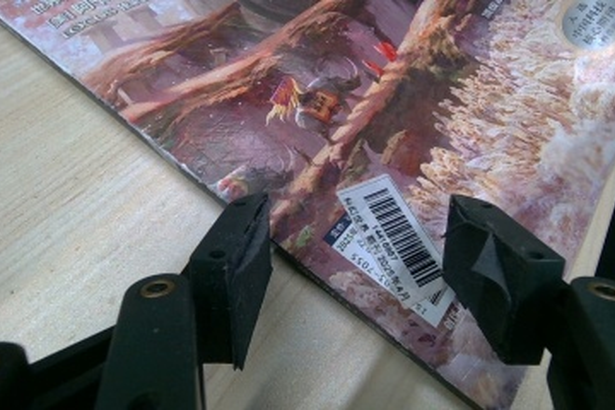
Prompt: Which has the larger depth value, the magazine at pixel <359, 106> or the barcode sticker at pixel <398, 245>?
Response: the magazine

